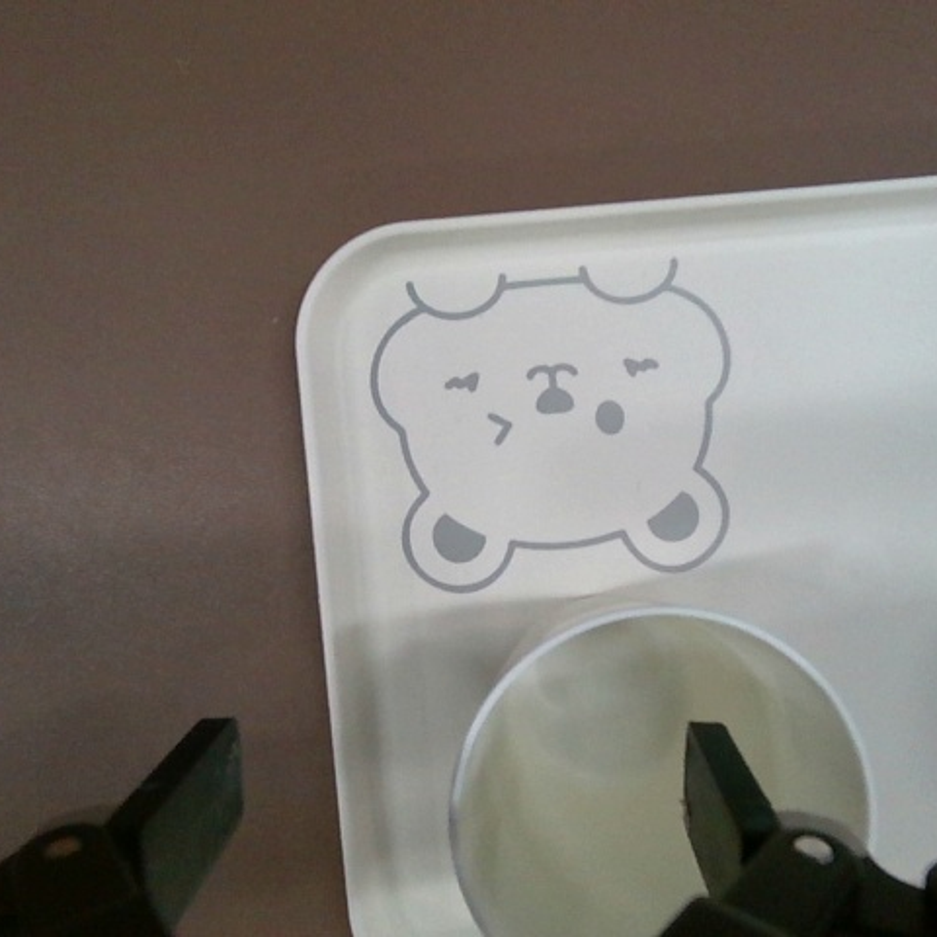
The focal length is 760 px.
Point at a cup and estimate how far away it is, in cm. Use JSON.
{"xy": [570, 848], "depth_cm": 20.6}
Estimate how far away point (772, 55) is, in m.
0.22
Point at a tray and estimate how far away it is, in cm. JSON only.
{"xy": [822, 418], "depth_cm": 22.0}
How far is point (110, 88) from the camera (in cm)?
22.2
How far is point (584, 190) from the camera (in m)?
0.22
